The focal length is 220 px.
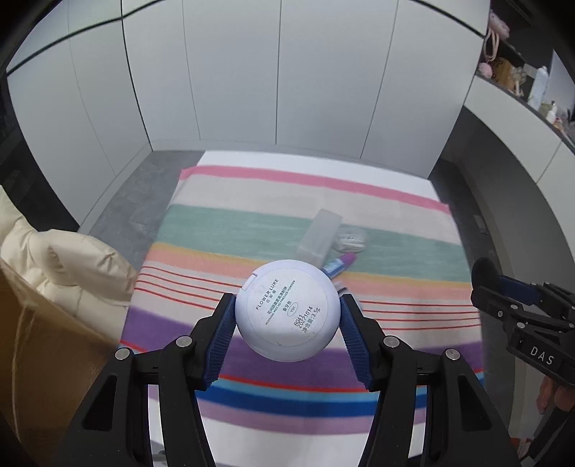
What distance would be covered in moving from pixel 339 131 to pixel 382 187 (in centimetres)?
73.8

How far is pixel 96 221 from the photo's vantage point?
89.7cm

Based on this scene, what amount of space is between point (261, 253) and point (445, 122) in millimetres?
1129

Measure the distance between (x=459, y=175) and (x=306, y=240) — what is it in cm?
183.3

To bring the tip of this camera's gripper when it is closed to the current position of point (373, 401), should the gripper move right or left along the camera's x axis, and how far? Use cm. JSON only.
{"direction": "right", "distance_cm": 10.6}

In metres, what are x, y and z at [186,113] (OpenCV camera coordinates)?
(-0.570, -0.738, 1.010)

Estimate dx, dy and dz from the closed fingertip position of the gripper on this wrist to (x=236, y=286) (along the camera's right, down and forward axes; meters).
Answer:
(-0.065, 0.022, 0.150)

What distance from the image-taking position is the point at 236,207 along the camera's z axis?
0.36 metres

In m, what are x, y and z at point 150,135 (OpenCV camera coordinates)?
(-0.914, -0.717, 1.150)

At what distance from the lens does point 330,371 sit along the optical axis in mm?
224

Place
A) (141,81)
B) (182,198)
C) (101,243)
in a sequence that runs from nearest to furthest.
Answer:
(101,243) → (182,198) → (141,81)

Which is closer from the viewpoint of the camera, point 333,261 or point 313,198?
point 333,261

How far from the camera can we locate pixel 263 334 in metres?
0.10

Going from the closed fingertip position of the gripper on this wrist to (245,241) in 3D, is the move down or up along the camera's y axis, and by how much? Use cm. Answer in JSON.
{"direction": "up", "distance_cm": 3.6}

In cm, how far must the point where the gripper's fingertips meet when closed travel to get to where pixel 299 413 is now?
17.1

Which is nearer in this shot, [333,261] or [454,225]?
[333,261]

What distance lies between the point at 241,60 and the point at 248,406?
46.21 inches

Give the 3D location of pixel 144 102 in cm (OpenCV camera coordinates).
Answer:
(-86.8, -85.7, 93.8)

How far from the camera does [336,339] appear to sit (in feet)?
0.81

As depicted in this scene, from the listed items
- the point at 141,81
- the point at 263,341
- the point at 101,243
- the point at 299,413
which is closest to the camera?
the point at 263,341

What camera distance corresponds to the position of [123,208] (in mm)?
952

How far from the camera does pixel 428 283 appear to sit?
293 mm

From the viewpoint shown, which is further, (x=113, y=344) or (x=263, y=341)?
(x=113, y=344)

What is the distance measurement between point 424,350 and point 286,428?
206 millimetres

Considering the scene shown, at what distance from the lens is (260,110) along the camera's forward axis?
38.09 inches

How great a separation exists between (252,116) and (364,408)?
120.4 cm

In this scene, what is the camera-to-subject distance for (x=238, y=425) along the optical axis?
181 mm
